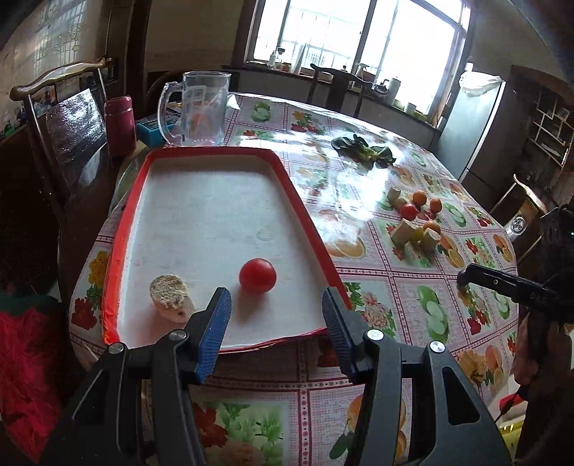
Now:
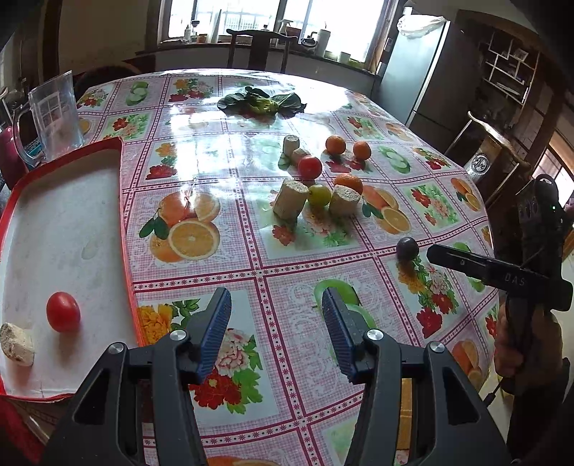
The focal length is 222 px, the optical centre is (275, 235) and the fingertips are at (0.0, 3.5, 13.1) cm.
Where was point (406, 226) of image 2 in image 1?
[462, 264]
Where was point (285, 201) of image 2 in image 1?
[401, 233]
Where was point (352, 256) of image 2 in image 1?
[434, 275]
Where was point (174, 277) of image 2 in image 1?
[341, 266]
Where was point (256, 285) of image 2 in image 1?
[389, 281]
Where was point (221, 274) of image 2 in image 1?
[370, 270]
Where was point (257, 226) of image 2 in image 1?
[384, 245]
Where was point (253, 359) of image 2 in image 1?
[391, 323]
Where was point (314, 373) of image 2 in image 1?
[420, 338]
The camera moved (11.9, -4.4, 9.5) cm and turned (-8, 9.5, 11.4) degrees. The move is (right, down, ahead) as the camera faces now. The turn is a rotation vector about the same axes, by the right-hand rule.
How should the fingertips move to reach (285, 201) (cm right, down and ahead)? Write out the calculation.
Match in image 1: (401, 233)
Lens distortion: too large to triangulate
Depth by eye ≈ 21.2 cm
Right of the camera = (x − centre x) × depth ÷ focal length = (285 − 275) × 21.2 ÷ 222 = 1.0 cm
Down from the camera = (y − centre y) × depth ÷ focal length = (201 − 235) × 21.2 ÷ 222 = -3.2 cm
Offset = (right, down, depth) − fingertips = (1.0, -3.2, 21.2) − (0.0, 3.5, 13.1) = (1.0, -6.7, 8.1) cm
Between the fingers? no
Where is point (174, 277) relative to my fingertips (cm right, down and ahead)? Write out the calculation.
Match in image 1: (341, 266)
Lens distortion: too large to triangulate
Depth by eye ≈ 16.3 cm
Right of the camera ≈ -8.2 cm
Down from the camera ≈ 3.4 cm
Offset = (right, down, depth) − fingertips = (-8.2, 3.4, 16.3) − (0.0, 3.5, 13.1) = (-8.2, -0.1, 3.2) cm
Between the fingers? no
